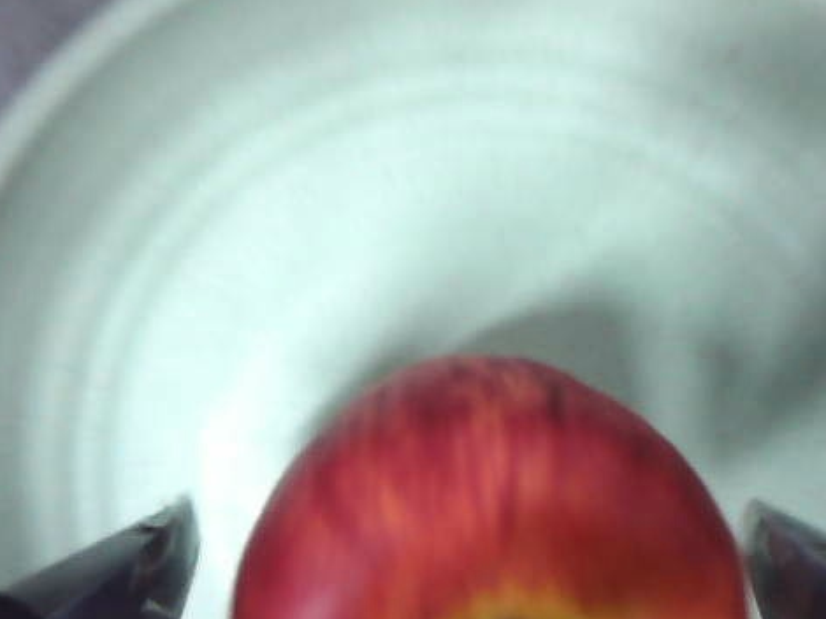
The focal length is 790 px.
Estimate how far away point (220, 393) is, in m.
0.149
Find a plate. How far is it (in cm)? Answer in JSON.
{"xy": [429, 182], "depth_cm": 14.4}
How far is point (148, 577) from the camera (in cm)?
11.1
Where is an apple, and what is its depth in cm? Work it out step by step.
Location: (489, 574)
Edge pixels: (238, 575), (742, 575)
Apparent span = 742 - 238 = 504 px
True span ~ 5.8 cm
Depth = focal length * true span / apparent span = 790 * 5.8 / 504 = 9.1 cm
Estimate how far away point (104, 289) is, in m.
0.139
